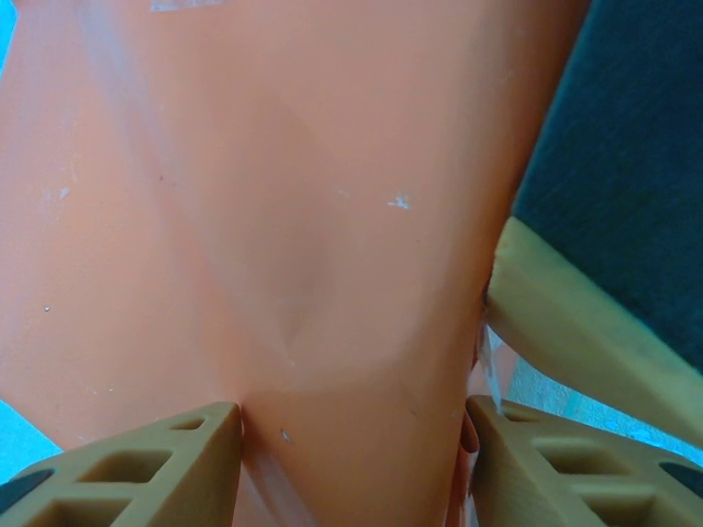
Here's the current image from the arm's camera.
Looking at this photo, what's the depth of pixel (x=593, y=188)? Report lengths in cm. I'd say 4.0 cm.
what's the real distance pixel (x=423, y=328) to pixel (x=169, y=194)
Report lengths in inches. It's about 2.9 in.
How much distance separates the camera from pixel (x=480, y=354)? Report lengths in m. I'd say 0.071 m.
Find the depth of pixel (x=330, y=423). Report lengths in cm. The camera is 7.6 cm from pixel (x=330, y=423).
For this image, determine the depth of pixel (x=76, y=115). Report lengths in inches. I'd estimate 5.2 in.
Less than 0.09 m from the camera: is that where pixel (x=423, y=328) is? Yes
